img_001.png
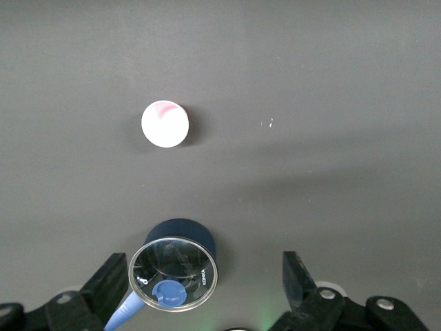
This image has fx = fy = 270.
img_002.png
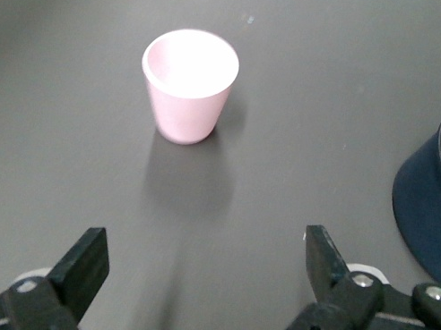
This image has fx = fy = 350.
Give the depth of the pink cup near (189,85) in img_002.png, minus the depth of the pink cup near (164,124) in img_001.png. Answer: -124 mm.
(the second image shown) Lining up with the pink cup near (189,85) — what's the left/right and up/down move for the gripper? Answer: 28 mm left and 79 mm up.
